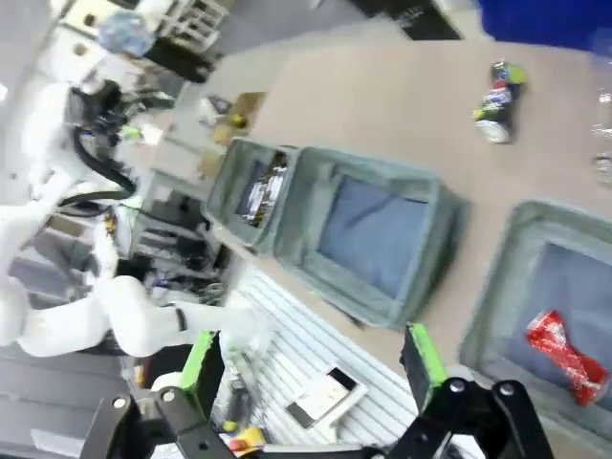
What distance is the spot at (519, 265) from the camera at?
(1) 38.6cm (2) 77.2cm

1

Give me the range from the camera to the spot at (25, 105).
(1) 378.6cm (2) 175.5cm

1

What distance separates the spot at (338, 252) from the camera?
(1) 38.8cm (2) 99.3cm (3) 24.2cm (4) 62.1cm

4

Distance, the spot at (338, 252) to the spot at (577, 65)?
(1) 95.4cm (2) 303.6cm (3) 53.5cm (4) 170.2cm

3

Quick one: how much further out is the spot at (258, 182) than the spot at (577, 65)?
(1) 28.4cm (2) 43.7cm

2

